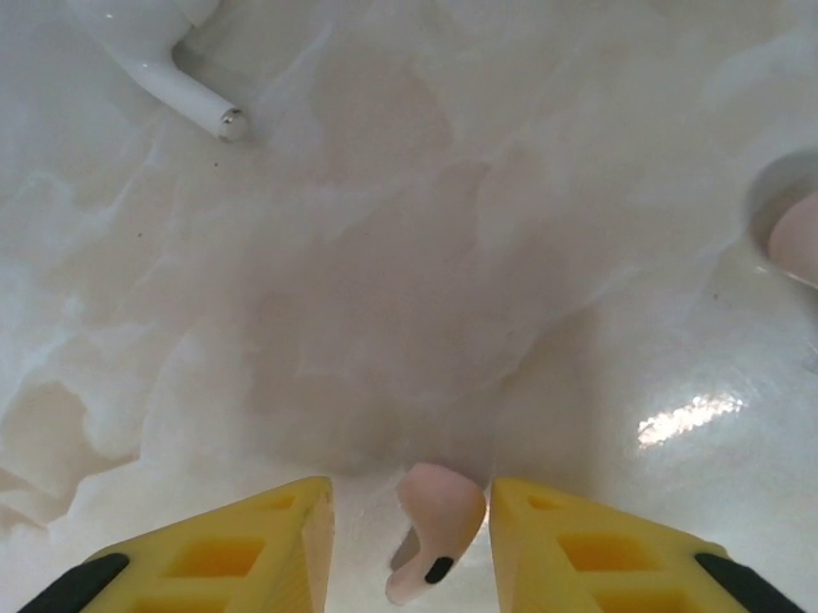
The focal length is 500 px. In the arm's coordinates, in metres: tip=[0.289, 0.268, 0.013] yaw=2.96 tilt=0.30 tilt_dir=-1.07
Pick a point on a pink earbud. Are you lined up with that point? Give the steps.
Pink earbud: pixel (433, 524)
Spot straight below the gripper: (412, 501)
Offset right in the picture ≈ 0.003 m
Offset up in the picture ≈ -0.002 m
Picture right, in the arm's axes = (cos(yaw), sin(yaw)) = (cos(2.96), sin(2.96)) = (-0.984, 0.181)
Picture up, in the arm's axes = (-sin(yaw), cos(yaw)) = (-0.181, -0.984)
Move = offset right × picture right + offset up × picture up = 0.003 × (-0.984, 0.181) + (-0.002) × (-0.181, -0.984) = (-0.003, 0.003) m
Goal = tip + move = (0.289, 0.268) + (-0.003, 0.003) = (0.286, 0.271) m
Length of the move = √((-0.003)² + 0.003²) = 0.004 m
Lined up (within 0.02 m)? 0.004 < 0.02, so yes
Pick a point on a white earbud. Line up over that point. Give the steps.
White earbud: pixel (179, 83)
Spot straight below the gripper: (412, 501)
Offset right in the picture ≈ -0.040 m
Offset up in the picture ≈ 0.075 m
Picture right, in the arm's axes = (cos(yaw), sin(yaw)) = (cos(2.96), sin(2.96)) = (-0.984, 0.181)
Picture up, in the arm's axes = (-sin(yaw), cos(yaw)) = (-0.181, -0.984)
Move = offset right × picture right + offset up × picture up = -0.040 × (-0.984, 0.181) + 0.075 × (-0.181, -0.984) = (0.026, -0.081) m
Goal = tip + move = (0.289, 0.268) + (0.026, -0.081) = (0.315, 0.187) m
Length of the move = √(0.026² + (-0.081)²) = 0.085 m
Lined up already (within 0.02 m)? 0.085 ≥ 0.02, so no
